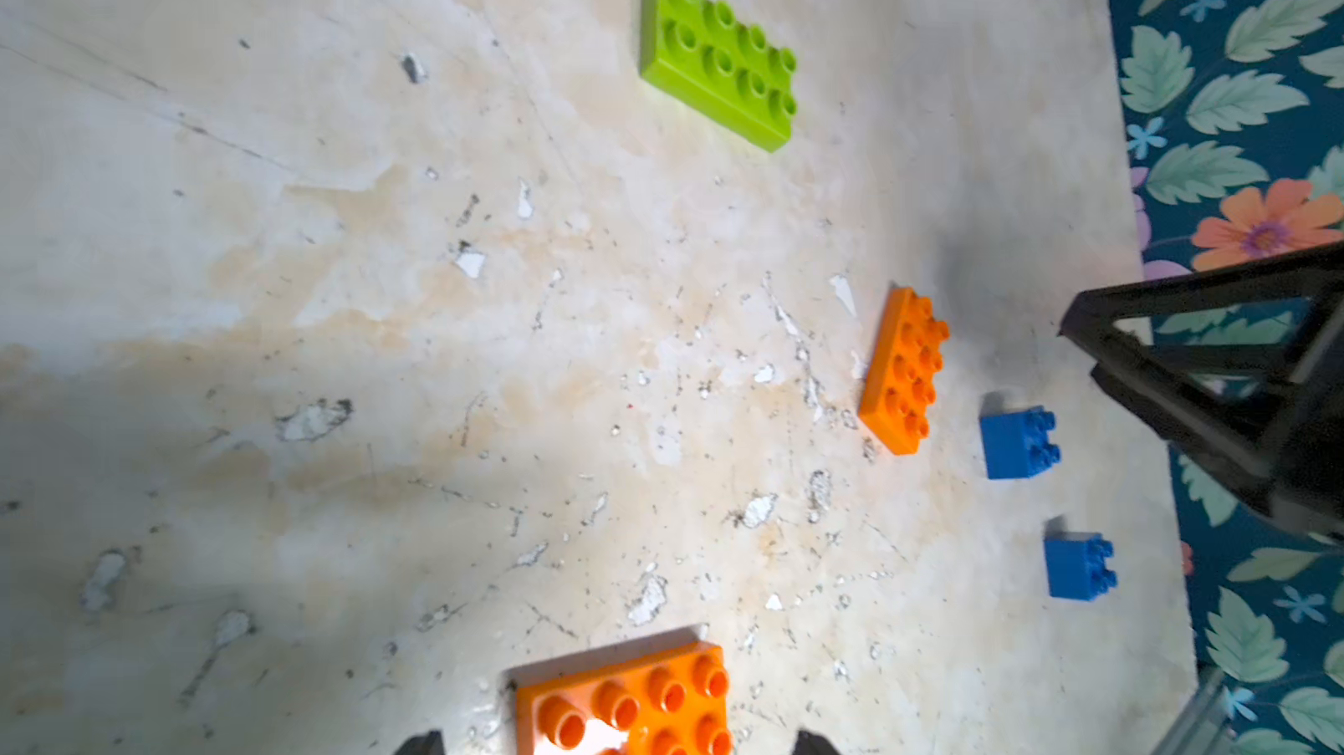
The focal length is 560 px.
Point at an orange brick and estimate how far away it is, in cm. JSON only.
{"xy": [621, 729], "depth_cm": 14.2}
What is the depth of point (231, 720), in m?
0.109
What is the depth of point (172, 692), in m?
0.105
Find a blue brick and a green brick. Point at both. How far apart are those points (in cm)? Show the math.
Blue brick: at (1017, 447), depth ~ 29.1 cm
Green brick: at (711, 60), depth ~ 18.3 cm
Difference in the image plane ~ 21.3 cm
Depth difference = 29.1 - 18.3 = 10.8 cm
Straight-line distance = sqrt(difference in the image plane**2 + depth difference**2) = sqrt(21.3**2 + 10.8**2) = 23.9 cm
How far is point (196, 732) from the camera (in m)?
0.106
